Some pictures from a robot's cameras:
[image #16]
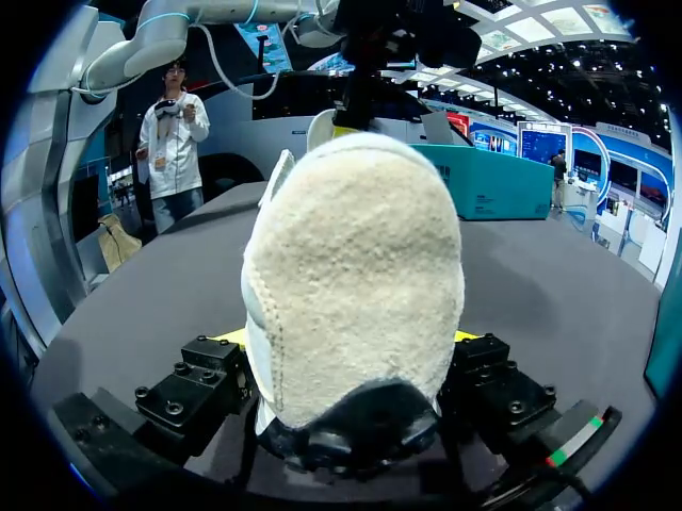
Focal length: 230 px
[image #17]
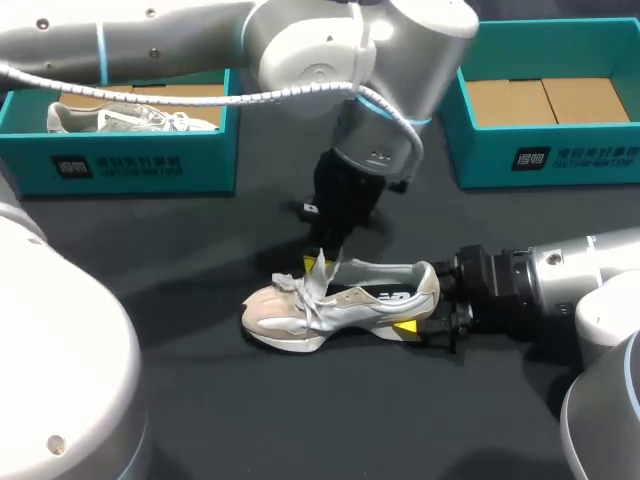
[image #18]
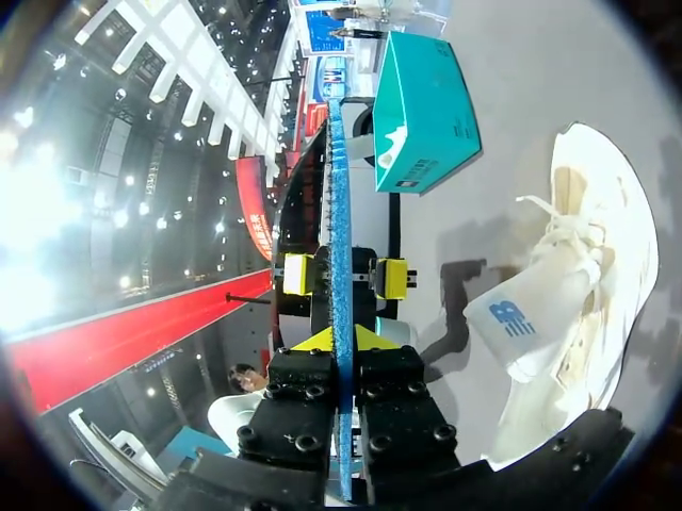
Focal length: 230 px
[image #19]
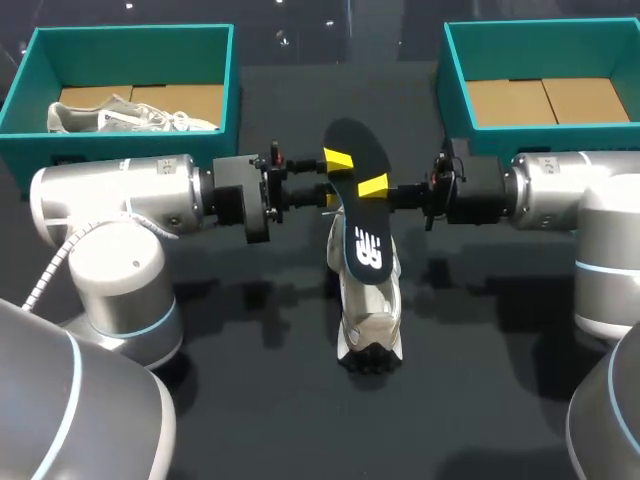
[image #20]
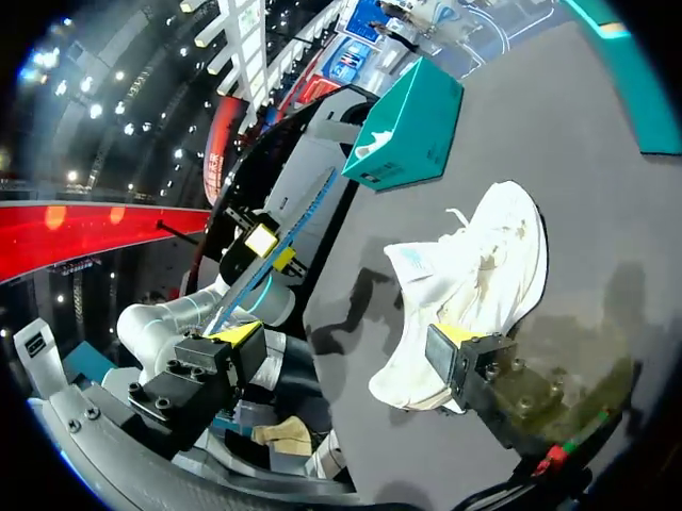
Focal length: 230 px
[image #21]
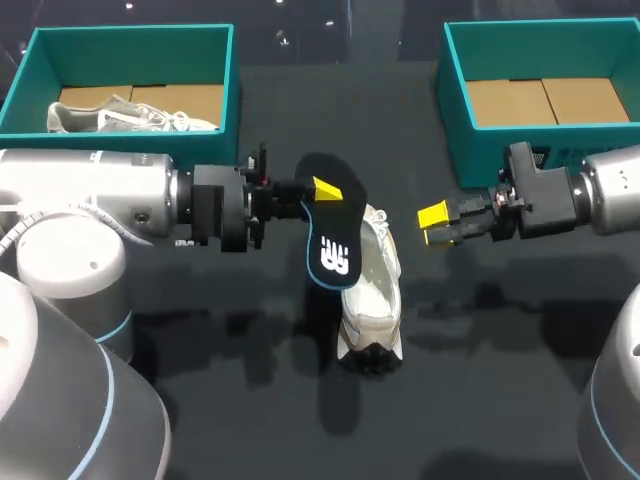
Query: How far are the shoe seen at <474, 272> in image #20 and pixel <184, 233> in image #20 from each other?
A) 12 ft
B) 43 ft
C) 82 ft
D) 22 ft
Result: D
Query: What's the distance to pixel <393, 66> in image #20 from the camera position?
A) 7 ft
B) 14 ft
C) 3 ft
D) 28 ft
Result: B
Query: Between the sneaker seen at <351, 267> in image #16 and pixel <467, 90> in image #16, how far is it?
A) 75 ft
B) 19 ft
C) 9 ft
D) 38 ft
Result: B
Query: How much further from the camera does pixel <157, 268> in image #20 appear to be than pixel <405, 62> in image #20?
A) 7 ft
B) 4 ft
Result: B
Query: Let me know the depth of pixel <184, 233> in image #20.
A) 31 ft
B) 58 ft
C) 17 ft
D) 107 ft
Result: C
